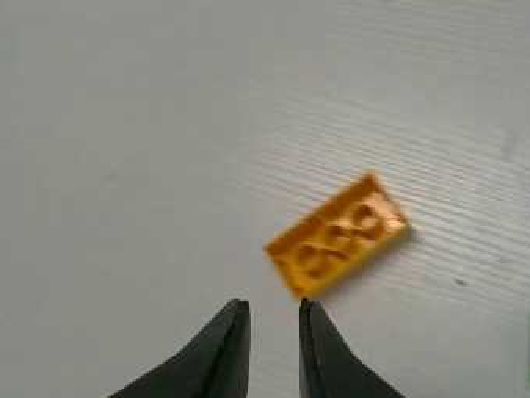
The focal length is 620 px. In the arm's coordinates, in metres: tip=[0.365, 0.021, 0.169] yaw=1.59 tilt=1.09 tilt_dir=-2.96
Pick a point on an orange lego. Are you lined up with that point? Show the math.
Orange lego: pixel (359, 221)
Spot straight below the gripper: (378, 339)
Error right in the image ≈ -0.005 m
Error up in the image ≈ 0.054 m
Image right, in the arm's axes = (cos(yaw), sin(yaw)) = (cos(1.59), sin(1.59)) = (-0.019, 1.000)
Image up, in the arm's axes = (-sin(yaw), cos(yaw)) = (-1.000, -0.019)
Move = error right × image right + error up × image up = -0.005 × (-0.019, 1.000) + 0.054 × (-1.000, -0.019) = (-0.054, -0.006) m
New position = tip + move = (0.365, 0.021) + (-0.054, -0.006) = (0.311, 0.015) m
Distance to move = √((-0.054)² + (-0.006)²) = 0.054 m
Lined up (within 0.02 m)? 0.054 ≥ 0.02, so no
